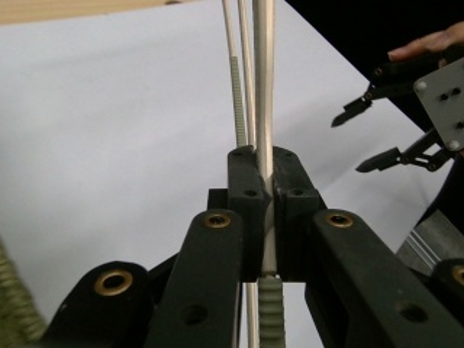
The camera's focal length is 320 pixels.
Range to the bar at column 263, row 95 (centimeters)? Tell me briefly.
Estimated at 9.1 centimetres.
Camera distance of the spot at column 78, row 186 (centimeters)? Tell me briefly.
The camera is 30.3 centimetres from the spot at column 78, row 186.
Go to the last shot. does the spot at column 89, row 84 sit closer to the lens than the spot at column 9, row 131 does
No
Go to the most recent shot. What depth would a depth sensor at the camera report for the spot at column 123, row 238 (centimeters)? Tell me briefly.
The depth is 29.2 centimetres.
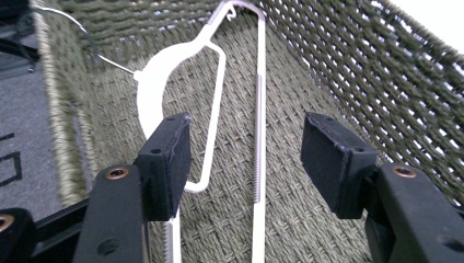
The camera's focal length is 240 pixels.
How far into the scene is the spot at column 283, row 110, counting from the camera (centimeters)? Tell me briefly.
It's about 27.0 centimetres away.
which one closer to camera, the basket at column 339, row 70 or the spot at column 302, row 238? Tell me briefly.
Pretty sure it's the spot at column 302, row 238.
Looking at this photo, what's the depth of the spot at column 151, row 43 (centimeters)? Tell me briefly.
Somewhere near 30.3 centimetres.
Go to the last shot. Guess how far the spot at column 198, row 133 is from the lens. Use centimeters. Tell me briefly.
Its depth is about 24.8 centimetres.
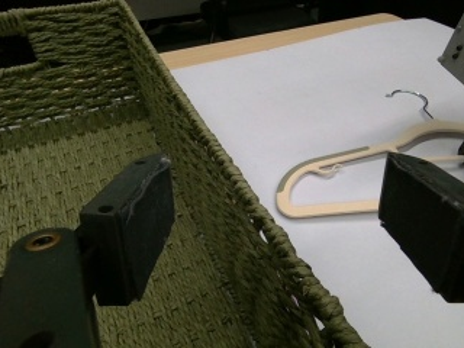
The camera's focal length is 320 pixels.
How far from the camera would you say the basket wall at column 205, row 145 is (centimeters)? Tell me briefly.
The depth is 17.2 centimetres.
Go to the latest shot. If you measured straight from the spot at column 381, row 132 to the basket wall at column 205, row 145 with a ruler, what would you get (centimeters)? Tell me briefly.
Straight line: 27.0 centimetres.
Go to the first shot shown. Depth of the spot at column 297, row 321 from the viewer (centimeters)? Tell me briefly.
I'd estimate 30.8 centimetres.
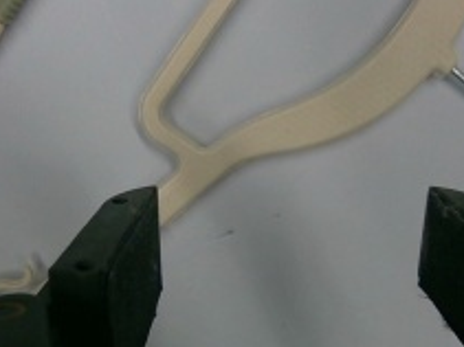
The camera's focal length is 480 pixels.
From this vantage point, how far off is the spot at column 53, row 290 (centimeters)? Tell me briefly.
Estimated at 6.9 centimetres.
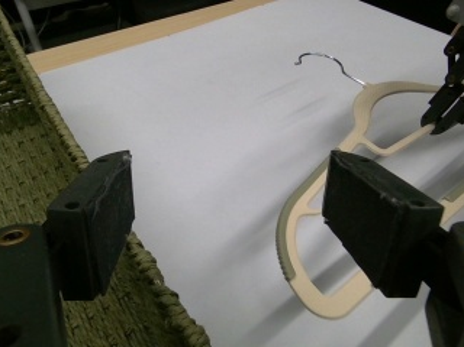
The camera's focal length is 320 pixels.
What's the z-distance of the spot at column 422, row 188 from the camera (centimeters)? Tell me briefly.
Looks like 31.9 centimetres.
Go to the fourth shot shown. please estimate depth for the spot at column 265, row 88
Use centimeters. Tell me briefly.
It's 16.2 centimetres away.
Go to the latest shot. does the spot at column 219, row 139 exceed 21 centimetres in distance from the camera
Yes
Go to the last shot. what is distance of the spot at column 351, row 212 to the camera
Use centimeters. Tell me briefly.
9.3 centimetres, roughly.
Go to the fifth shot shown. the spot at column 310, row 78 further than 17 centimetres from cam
Yes
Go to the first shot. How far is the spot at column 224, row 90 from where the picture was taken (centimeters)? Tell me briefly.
44.5 centimetres from the camera.
